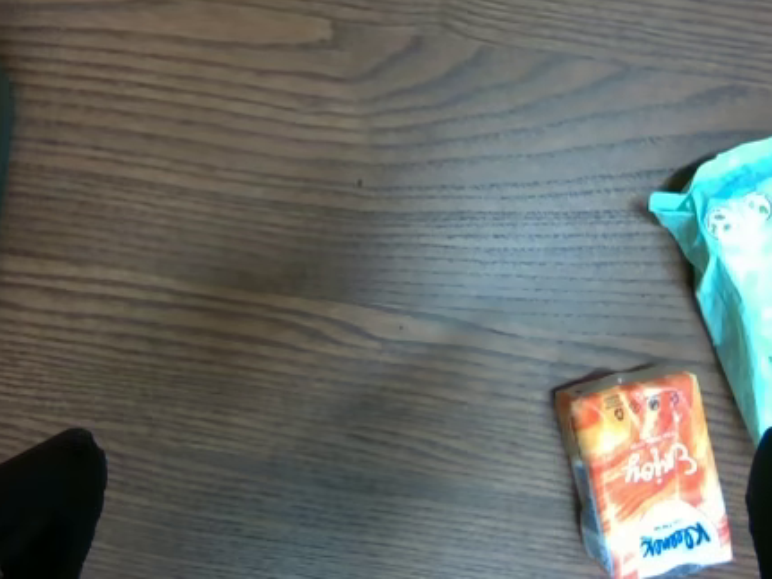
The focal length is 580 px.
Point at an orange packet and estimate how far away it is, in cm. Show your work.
Pixel: (631, 414)
Edge pixels: (578, 488), (713, 460)
Size in pixels = sqrt((713 - 578)^2 + (488 - 460)^2) = 138 px
True size: about 5.4 cm
Depth = focal length * true size / size in pixels = 580 * 5.4 / 138 = 22.7 cm
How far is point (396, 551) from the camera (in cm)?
25.1
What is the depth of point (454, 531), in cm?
25.1
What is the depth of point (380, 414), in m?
0.252
